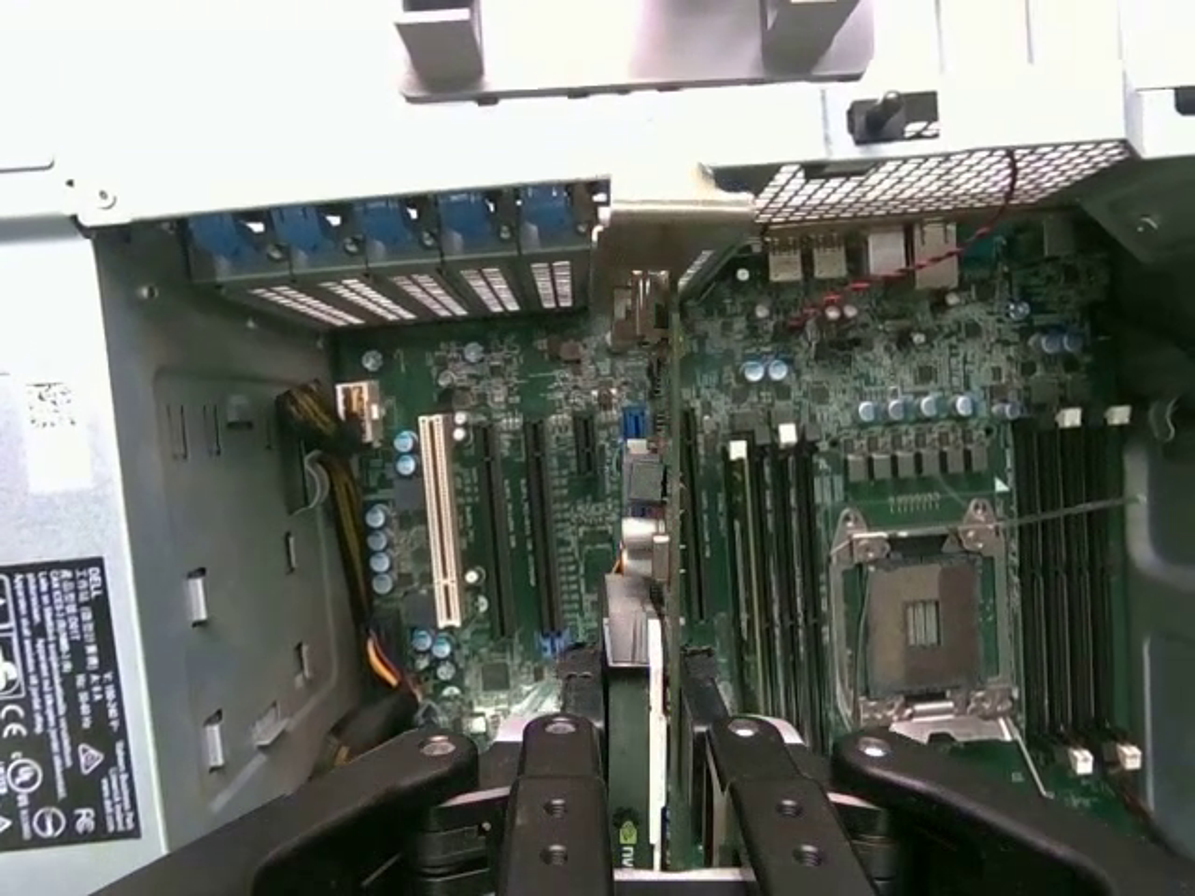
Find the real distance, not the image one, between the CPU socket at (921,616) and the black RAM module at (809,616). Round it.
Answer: About 5 cm.
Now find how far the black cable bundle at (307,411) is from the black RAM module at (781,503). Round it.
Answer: About 19 cm.
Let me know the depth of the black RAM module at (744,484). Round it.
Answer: About 29 cm.
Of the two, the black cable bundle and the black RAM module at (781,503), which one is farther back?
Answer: The black RAM module.
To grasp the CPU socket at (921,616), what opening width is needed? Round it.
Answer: About 8 cm.
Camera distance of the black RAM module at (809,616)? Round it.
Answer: About 31 cm.
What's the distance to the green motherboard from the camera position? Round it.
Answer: About 31 cm.
